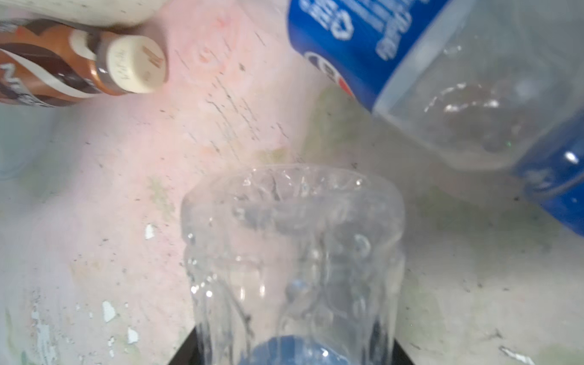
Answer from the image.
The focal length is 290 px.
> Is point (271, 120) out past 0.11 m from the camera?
Yes
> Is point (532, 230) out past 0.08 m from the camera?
Yes
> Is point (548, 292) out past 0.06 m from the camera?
Yes
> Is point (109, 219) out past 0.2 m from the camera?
Yes
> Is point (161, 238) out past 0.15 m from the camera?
Yes
